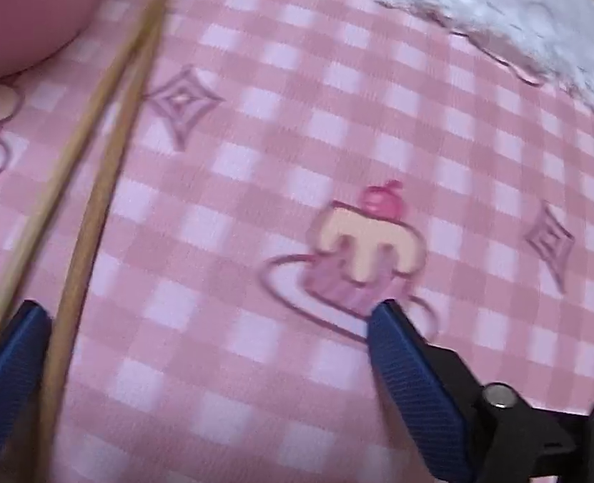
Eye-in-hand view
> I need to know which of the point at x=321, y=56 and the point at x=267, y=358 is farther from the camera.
The point at x=321, y=56
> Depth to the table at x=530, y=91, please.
Approximately 174 millimetres
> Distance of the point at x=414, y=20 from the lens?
Approximately 174 millimetres
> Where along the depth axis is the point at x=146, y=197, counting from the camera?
Approximately 125 millimetres
